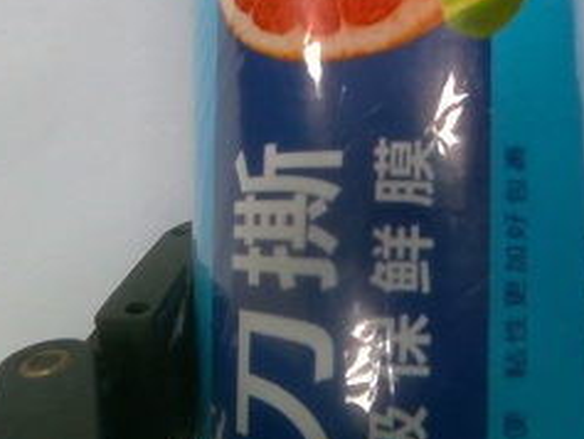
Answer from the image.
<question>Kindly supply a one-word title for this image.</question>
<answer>Packaging</answer>
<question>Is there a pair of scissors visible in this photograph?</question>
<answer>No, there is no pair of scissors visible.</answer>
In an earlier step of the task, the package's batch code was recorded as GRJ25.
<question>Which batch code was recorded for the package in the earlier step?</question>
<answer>The code was GRJ25.</answer>
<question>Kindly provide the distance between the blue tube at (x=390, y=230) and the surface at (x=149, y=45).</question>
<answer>They're about 9.7 centimetres apart.</answer>
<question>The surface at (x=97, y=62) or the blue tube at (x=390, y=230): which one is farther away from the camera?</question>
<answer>Looks like the surface at (x=97, y=62).</answer>
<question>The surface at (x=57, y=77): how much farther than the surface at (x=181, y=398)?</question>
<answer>By about 4.6 centimetres.</answer>
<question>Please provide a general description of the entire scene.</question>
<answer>A glossy blue package with pale Chinese lettering and a picture of sliced citrus fruit stands out against a plain whitish background. A dark mechanical part with a round, metal-rimmed hole is visible at the lower left. Bright reflections appear on the shiny surface of the package.</answer>
